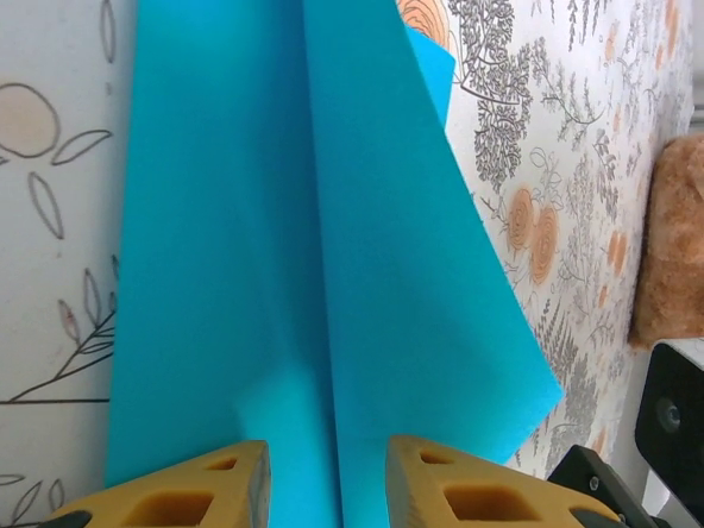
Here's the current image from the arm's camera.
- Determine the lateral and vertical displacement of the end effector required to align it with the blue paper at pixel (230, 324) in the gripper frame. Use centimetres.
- Move the gripper 1.8 centimeters to the left and 2.8 centimeters up.
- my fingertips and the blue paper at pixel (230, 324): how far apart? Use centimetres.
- Looks like 3.4 centimeters.
